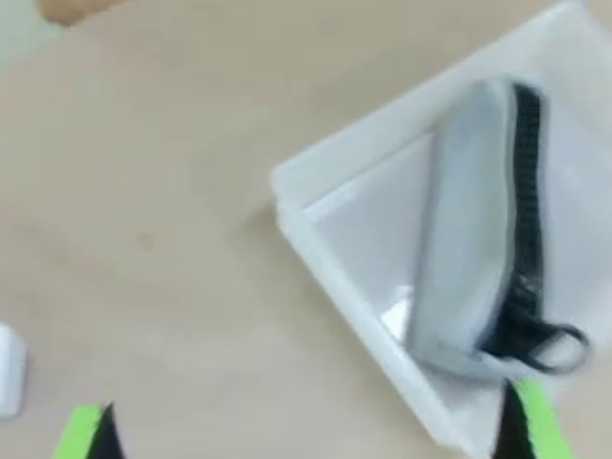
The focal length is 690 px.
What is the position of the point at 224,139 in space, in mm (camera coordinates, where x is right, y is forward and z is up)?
(-60, 500, 65)

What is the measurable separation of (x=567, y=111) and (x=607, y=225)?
10.2 cm

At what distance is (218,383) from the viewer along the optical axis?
442 millimetres

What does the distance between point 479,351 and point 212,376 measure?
17.1 centimetres

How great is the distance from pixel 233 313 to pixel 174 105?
0.534ft

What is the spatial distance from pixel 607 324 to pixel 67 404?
380 mm

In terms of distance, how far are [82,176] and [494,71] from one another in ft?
1.031

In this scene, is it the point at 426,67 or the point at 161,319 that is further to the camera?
the point at 426,67

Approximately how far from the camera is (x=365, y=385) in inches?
17.94

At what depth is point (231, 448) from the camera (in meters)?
0.429

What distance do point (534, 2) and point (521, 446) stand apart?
55.5 cm

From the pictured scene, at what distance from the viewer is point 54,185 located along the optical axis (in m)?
0.469

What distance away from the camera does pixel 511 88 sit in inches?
17.69

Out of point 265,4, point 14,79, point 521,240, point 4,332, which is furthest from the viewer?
point 265,4

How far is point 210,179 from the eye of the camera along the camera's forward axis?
0.488 meters

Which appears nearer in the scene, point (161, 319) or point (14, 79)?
point (161, 319)

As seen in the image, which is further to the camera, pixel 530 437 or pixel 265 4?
pixel 265 4

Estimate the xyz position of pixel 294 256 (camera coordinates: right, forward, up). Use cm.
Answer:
(-0.8, 47.8, -1.8)

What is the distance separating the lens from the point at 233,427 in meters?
0.434

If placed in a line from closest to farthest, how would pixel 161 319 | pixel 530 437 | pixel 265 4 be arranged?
pixel 530 437 < pixel 161 319 < pixel 265 4

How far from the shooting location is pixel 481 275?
41.2 cm

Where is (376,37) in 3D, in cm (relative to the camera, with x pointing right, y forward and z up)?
(5.9, 54.9, 15.7)

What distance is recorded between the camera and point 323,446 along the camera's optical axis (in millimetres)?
438
